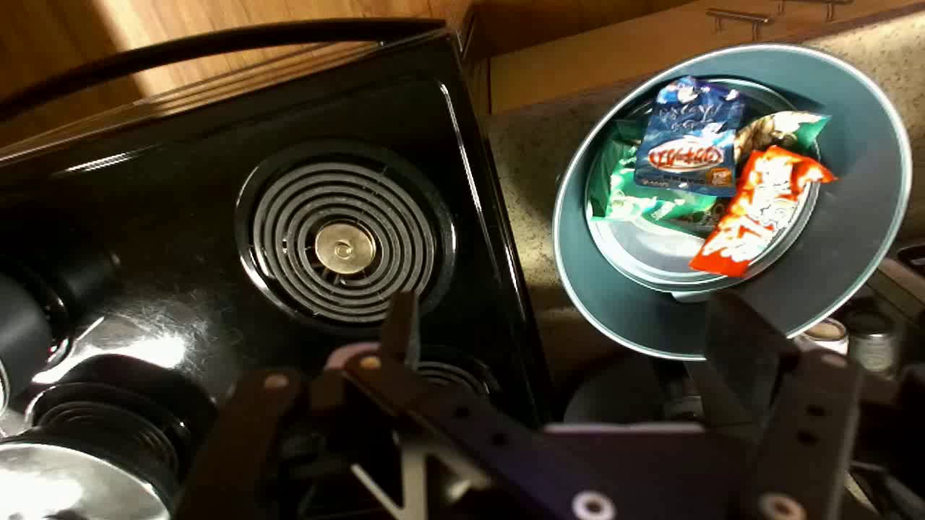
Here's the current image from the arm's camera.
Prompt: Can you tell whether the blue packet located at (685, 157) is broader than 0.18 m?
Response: no

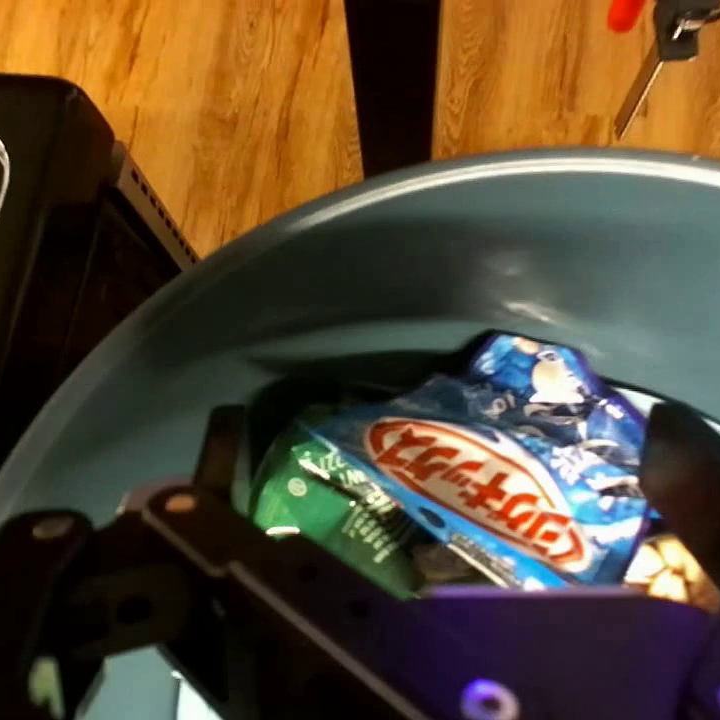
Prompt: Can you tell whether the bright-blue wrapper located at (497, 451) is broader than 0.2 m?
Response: no

